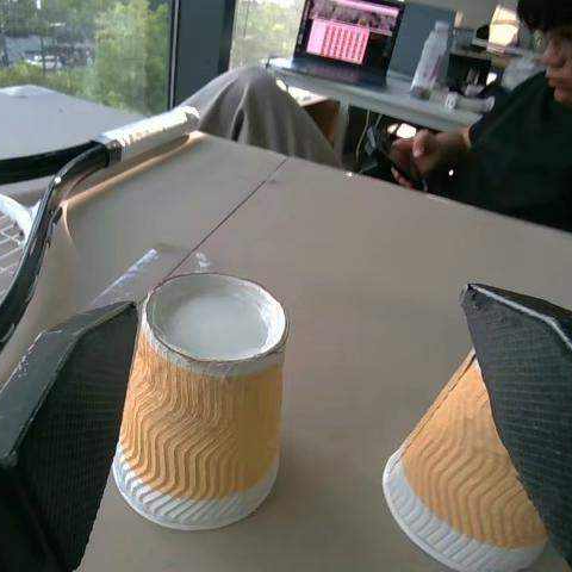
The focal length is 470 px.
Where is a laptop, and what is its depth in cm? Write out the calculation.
Position in the image: (346, 36)
Edge pixels: (301, 26), (394, 47)
Size in the image = sqrt((394 - 301)^2 + (47 - 26)^2) = 95 px
True size ≈ 28.8 cm
Distance = focal length * true size / size in the image = 470 * 28.8 / 95 = 142.5 cm
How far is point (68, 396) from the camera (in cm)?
6.8
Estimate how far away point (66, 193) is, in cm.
38.4
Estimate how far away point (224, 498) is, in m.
0.186
